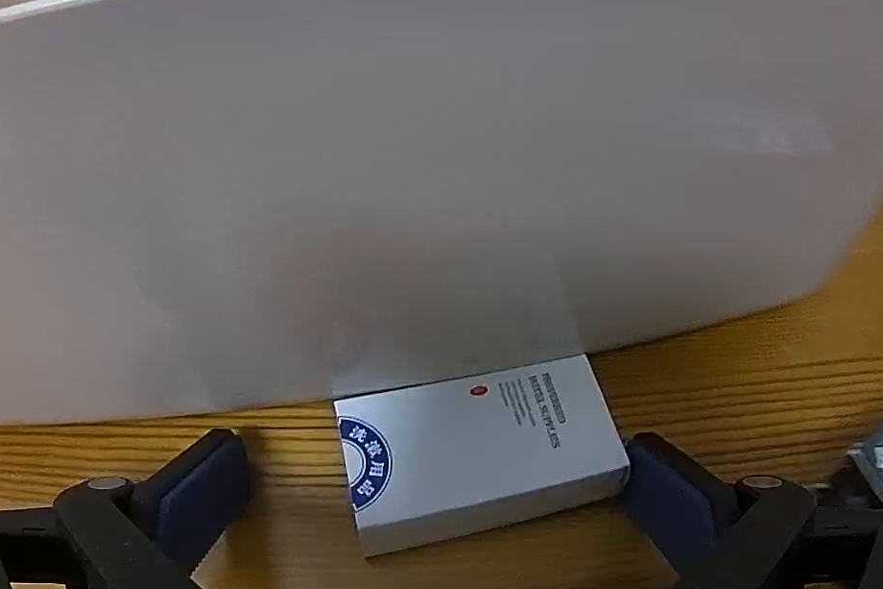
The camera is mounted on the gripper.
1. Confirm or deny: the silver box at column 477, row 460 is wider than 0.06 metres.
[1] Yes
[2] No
[2] No
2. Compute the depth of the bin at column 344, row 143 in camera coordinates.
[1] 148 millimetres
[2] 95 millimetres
[2] 95 millimetres
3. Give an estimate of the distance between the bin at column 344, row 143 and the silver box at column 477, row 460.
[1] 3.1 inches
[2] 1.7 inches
[1] 3.1 inches
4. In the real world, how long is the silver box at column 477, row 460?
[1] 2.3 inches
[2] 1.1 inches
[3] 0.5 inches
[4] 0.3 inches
[1] 2.3 inches
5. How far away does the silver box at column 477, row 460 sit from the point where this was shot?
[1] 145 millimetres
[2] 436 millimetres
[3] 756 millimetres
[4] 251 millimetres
[1] 145 millimetres
